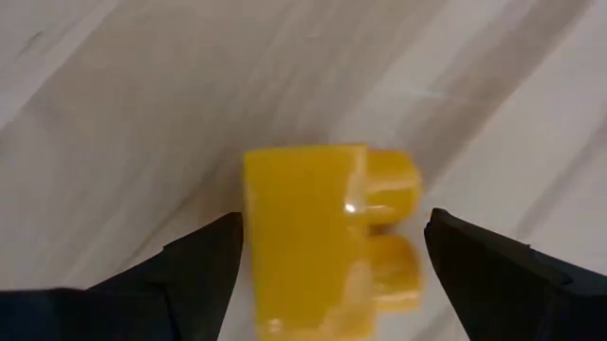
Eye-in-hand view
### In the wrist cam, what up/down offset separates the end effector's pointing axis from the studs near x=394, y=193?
Up: 1.3 centimetres.

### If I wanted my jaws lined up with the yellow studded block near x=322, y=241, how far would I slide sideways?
Left: 0.5 centimetres.

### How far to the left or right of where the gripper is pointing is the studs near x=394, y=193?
Right: 1.9 centimetres.

